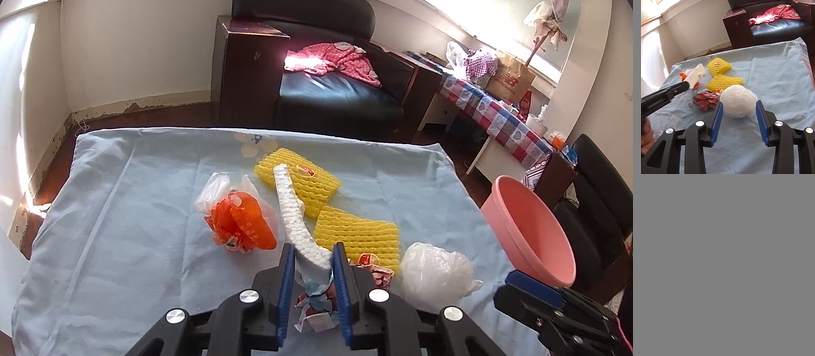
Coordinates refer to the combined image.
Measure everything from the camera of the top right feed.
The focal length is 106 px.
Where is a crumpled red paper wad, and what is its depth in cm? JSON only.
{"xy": [706, 99], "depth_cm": 20.8}
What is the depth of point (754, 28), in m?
0.842
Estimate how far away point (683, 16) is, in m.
1.165
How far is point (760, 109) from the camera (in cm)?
10.0
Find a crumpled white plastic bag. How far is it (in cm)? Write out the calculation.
Pixel: (737, 101)
Opposite edges: (734, 118), (741, 85)
Size in the image = √((741 − 734)² + (118 − 85)²) = 34 px
True size ≈ 5.6 cm
Distance from the camera = focal length × true size / size in the image = 106 × 5.6 / 34 = 17.5 cm
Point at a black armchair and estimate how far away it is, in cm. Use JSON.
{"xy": [781, 30], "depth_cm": 72.6}
